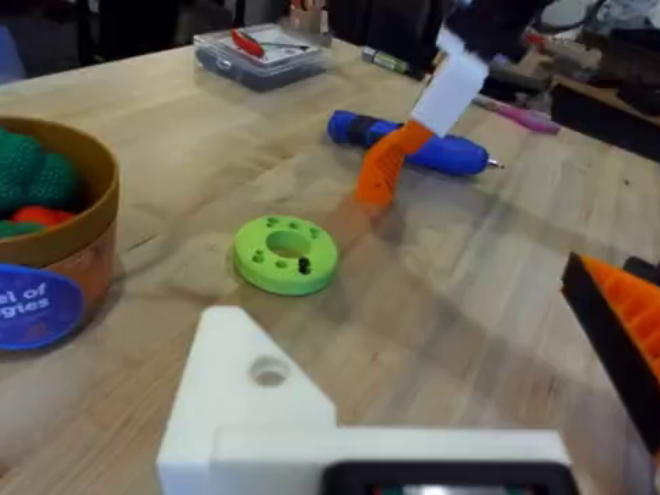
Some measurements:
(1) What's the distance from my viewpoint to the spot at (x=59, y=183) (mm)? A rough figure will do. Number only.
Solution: 327
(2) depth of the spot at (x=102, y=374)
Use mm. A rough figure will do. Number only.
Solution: 310
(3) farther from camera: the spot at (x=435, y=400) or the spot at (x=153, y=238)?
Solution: spot at (x=153, y=238)
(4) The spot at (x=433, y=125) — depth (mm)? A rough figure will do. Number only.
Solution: 440
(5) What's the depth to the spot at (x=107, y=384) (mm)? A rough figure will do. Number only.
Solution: 306
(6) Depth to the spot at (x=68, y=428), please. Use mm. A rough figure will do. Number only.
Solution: 279
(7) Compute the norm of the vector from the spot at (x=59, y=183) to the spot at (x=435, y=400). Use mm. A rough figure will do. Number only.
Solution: 292
